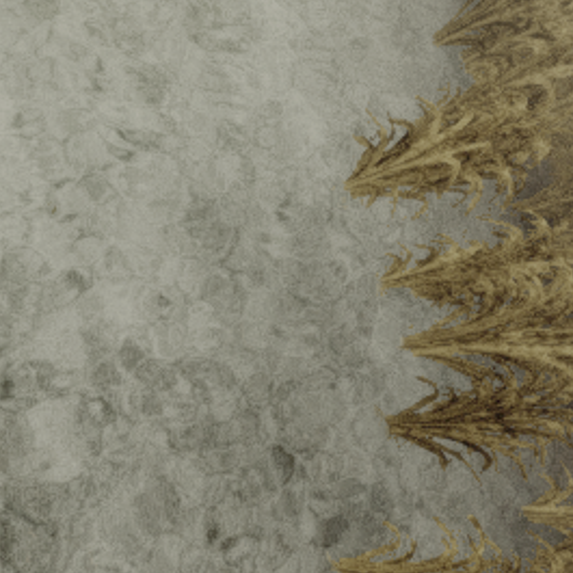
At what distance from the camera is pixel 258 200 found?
634cm

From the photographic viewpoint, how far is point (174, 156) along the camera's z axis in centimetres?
578

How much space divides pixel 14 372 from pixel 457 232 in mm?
5332

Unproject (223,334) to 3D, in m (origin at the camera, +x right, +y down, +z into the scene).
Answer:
(-0.54, 0.35, 5.80)

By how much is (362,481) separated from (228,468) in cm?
140

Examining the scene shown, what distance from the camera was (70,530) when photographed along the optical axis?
15.3 ft

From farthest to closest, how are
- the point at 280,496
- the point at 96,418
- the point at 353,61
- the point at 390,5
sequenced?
the point at 390,5 → the point at 353,61 → the point at 280,496 → the point at 96,418

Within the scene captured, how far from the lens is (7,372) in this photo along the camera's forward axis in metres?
4.51

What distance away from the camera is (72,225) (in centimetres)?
500

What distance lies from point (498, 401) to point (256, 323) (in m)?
1.86

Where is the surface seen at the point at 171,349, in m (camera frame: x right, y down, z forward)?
(-0.90, 0.45, 5.43)

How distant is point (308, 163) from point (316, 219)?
0.57 m

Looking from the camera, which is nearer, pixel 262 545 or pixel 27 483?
pixel 27 483

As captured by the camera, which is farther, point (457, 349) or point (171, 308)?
point (457, 349)

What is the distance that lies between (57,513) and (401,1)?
7.09 metres

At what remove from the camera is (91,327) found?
499 centimetres

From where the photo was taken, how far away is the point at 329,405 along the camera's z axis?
6429 mm

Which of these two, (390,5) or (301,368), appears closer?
(301,368)

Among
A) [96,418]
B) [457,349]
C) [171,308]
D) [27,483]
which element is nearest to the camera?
[27,483]

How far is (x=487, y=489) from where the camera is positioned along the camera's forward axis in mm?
7598

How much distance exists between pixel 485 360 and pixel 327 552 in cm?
291

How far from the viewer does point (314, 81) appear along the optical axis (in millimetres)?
7222

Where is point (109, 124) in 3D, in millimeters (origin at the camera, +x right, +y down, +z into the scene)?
(-1443, -1312, 5379)
